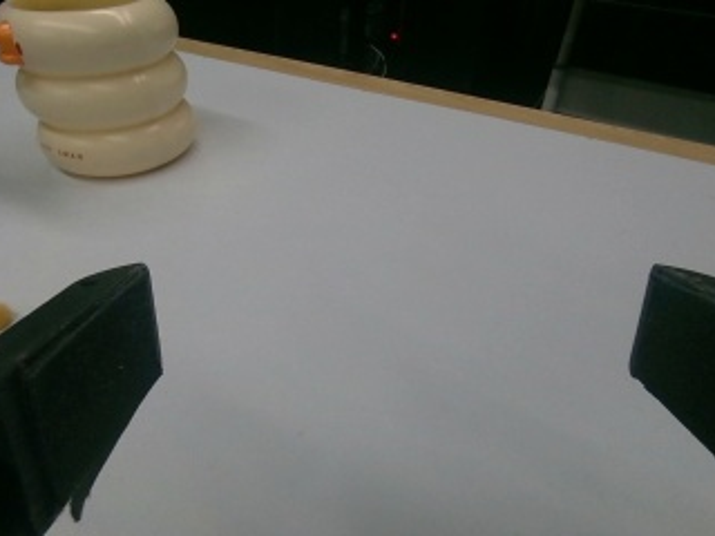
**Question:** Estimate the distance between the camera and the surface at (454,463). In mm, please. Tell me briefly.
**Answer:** Roughly 169 millimetres from the viewpoint.

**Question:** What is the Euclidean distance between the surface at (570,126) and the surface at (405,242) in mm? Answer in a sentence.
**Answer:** They're about 253 millimetres apart.

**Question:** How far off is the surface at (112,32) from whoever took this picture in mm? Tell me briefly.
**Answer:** Maybe 263 millimetres.

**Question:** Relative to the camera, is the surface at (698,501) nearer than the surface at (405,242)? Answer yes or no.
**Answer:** yes

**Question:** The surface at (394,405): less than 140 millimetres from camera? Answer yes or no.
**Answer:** no

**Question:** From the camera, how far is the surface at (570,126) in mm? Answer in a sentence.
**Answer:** The surface at (570,126) sits about 428 millimetres away.

